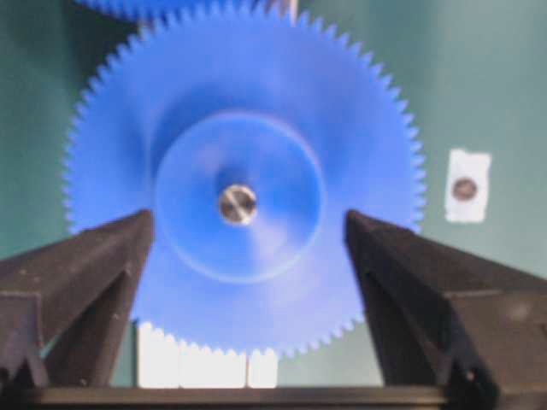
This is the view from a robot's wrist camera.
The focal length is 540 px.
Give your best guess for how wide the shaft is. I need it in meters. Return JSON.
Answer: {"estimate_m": 0.011}
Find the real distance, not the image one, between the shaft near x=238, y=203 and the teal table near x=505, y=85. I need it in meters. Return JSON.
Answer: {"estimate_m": 0.143}
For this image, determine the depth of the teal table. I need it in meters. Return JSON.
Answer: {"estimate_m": 0.233}
